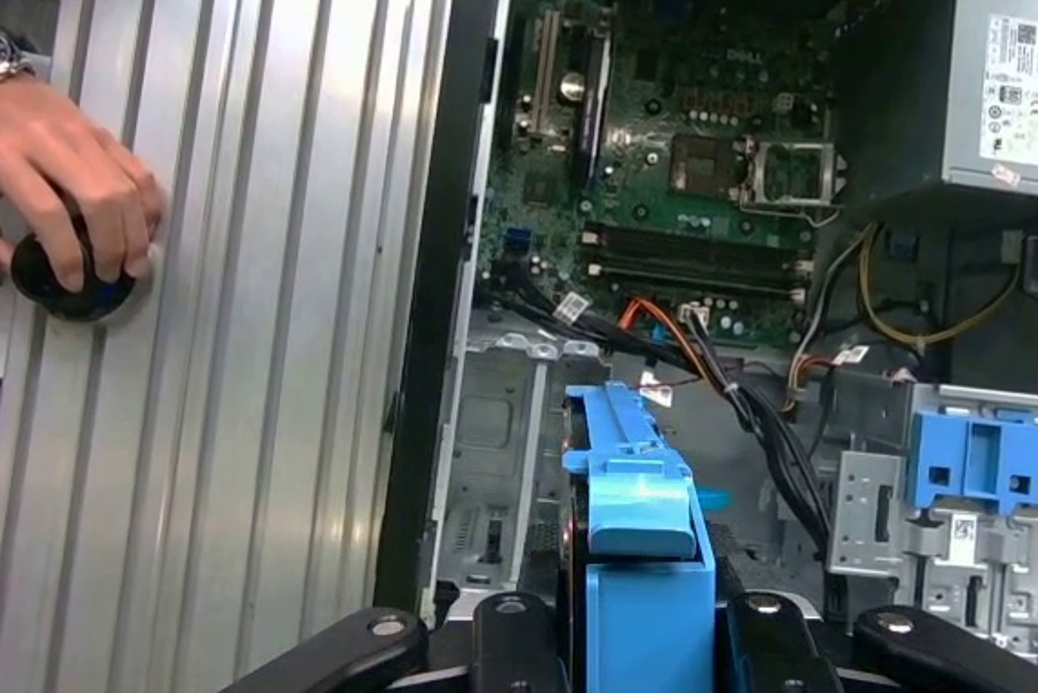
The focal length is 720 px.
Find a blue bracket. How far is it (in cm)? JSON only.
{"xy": [1008, 462], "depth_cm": 35.1}
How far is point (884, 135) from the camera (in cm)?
44.1
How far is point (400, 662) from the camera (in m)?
0.099
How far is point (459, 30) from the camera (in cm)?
33.7
